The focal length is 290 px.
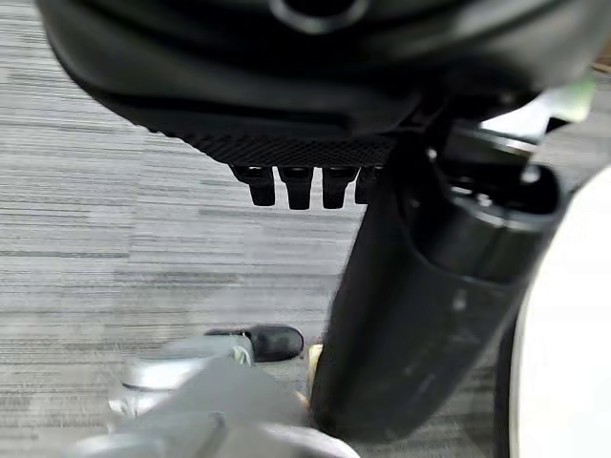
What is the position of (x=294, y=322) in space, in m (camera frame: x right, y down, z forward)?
(-0.056, 0.164, 0.594)

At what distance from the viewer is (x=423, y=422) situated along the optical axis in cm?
6.9

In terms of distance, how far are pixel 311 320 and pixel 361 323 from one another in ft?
1.84

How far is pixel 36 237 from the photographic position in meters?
0.56

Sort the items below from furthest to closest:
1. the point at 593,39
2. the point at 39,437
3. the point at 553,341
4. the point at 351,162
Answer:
1. the point at 39,437
2. the point at 553,341
3. the point at 351,162
4. the point at 593,39

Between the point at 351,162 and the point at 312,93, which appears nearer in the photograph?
the point at 312,93

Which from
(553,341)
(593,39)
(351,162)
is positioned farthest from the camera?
(553,341)

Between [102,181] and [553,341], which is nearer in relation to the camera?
[553,341]

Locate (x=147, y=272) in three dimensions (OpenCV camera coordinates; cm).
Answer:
(-34.8, 5.9, 57.4)

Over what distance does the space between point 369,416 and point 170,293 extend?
0.59 metres

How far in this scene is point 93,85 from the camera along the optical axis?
49mm

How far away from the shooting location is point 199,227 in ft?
2.03

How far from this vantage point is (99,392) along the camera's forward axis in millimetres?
505

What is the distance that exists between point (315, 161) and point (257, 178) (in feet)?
0.16

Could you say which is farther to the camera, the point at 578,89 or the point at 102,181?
the point at 102,181

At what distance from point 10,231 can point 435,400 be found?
802 mm

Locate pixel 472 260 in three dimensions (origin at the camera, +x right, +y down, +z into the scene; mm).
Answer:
(24, 3, 46)

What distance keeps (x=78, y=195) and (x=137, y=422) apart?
65.7 cm

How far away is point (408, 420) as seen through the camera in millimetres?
68

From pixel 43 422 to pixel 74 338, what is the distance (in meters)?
0.14

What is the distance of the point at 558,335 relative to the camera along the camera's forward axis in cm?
28.2

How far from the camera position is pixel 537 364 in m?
0.27

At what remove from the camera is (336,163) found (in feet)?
0.30
